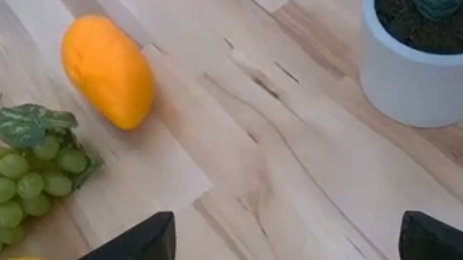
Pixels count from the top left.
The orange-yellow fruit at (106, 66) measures 5.2 cm across.
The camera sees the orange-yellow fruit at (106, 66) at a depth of 31.6 cm.
